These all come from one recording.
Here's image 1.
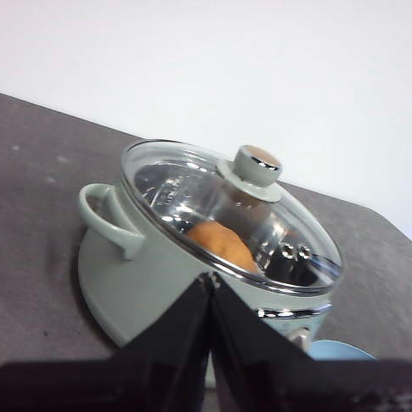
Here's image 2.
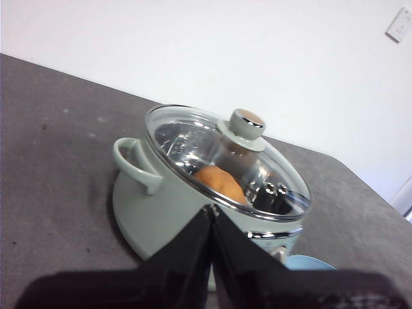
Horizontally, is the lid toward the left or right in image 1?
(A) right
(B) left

A

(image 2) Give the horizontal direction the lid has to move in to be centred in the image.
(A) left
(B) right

A

